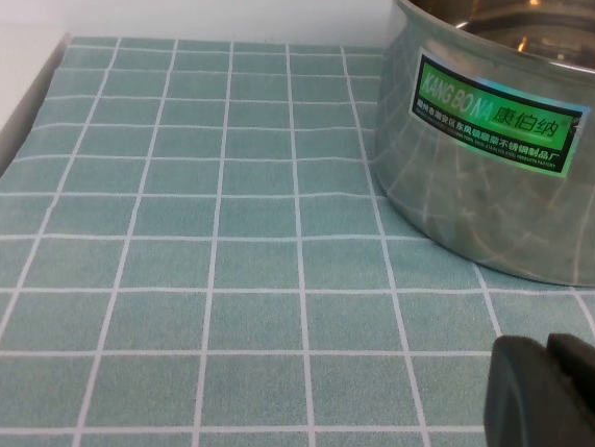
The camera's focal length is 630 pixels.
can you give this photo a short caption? shiny metal container on a checked cloth
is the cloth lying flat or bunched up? lying flat
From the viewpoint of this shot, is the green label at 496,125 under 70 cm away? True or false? true
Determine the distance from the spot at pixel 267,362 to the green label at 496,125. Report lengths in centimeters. 15.9 cm
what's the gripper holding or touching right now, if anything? it doesn't look like it's holding anything.
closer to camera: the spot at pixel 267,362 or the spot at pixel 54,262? the spot at pixel 267,362
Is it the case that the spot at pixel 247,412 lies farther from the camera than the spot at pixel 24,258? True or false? false
